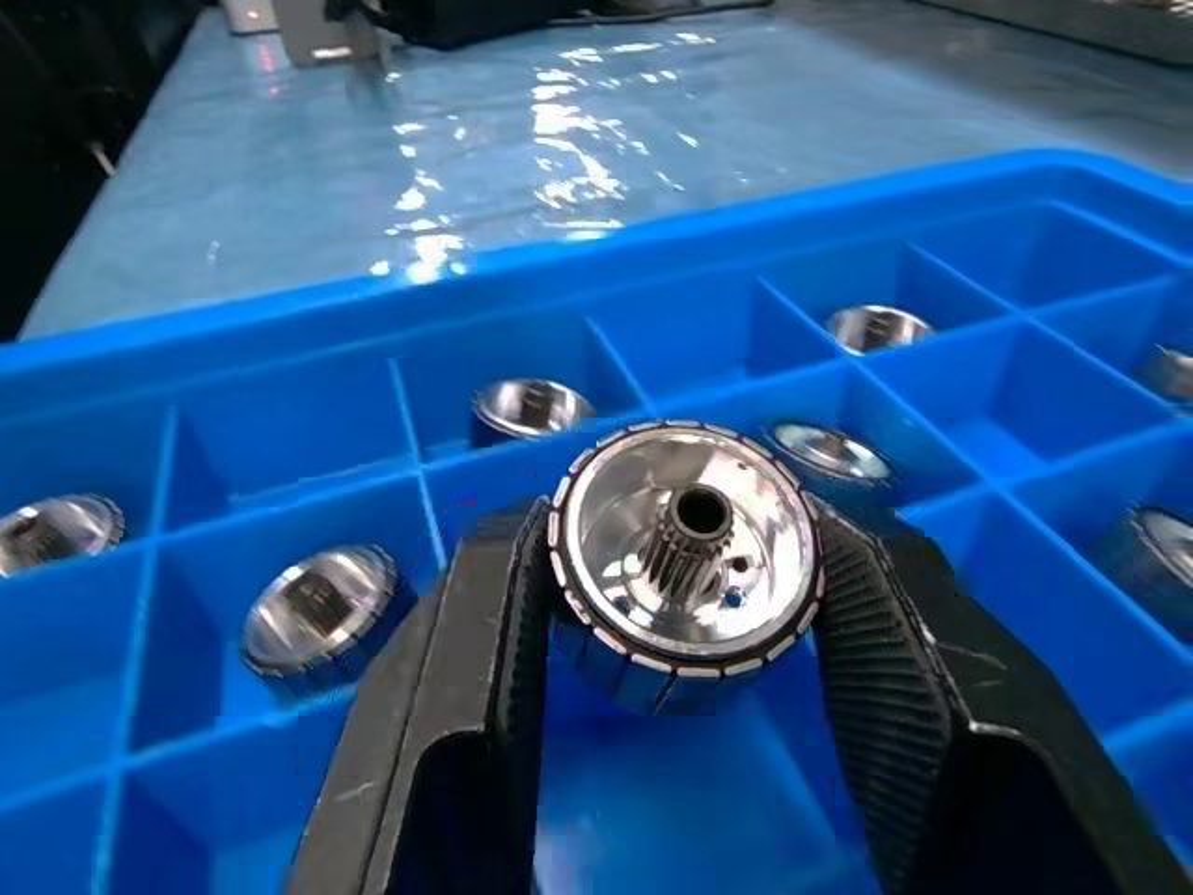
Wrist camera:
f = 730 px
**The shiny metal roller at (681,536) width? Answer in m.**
0.033m.

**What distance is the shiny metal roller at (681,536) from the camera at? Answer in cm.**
8.5cm.

